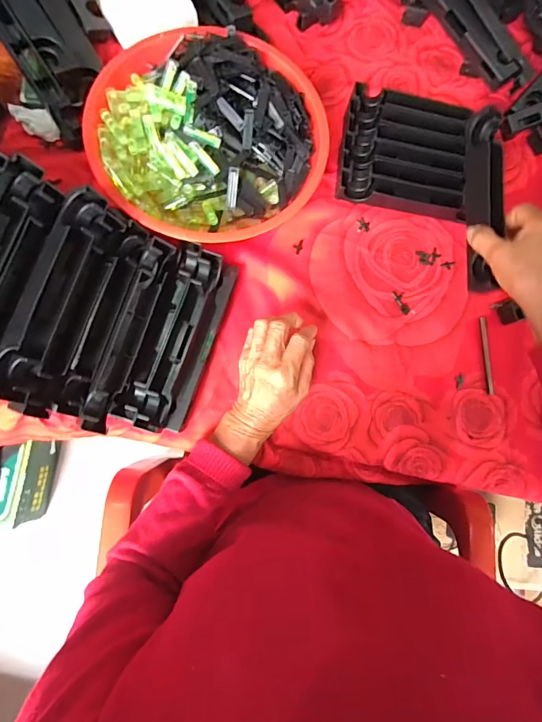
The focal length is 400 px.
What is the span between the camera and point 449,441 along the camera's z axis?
464mm

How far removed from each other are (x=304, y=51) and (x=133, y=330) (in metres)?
0.45

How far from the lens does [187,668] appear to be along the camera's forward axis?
224mm

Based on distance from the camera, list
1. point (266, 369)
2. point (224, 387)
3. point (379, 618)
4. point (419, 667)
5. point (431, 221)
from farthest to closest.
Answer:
point (431, 221) → point (224, 387) → point (266, 369) → point (379, 618) → point (419, 667)

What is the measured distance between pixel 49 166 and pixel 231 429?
386 millimetres

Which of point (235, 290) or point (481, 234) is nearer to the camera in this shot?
point (481, 234)

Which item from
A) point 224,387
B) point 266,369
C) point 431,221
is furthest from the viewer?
point 431,221

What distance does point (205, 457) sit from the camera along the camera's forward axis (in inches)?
16.00

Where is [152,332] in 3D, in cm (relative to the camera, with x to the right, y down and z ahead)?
(-12.5, -3.0, 42.7)

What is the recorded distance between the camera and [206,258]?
1.418 feet

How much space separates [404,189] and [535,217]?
17.4cm

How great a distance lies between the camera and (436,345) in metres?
0.49

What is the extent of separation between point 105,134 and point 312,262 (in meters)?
0.26

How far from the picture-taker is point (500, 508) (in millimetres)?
763

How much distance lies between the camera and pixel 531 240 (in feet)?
1.15

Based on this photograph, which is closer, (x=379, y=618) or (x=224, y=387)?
(x=379, y=618)

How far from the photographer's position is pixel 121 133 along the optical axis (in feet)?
1.40

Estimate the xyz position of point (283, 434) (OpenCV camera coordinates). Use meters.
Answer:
(0.015, 0.085, 0.460)

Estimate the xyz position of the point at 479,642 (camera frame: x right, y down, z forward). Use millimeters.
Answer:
(121, 163, 225)

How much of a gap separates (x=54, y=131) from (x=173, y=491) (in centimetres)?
45.1

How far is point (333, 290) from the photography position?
0.48 meters

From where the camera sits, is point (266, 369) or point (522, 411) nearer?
point (266, 369)

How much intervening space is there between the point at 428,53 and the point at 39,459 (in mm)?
1029
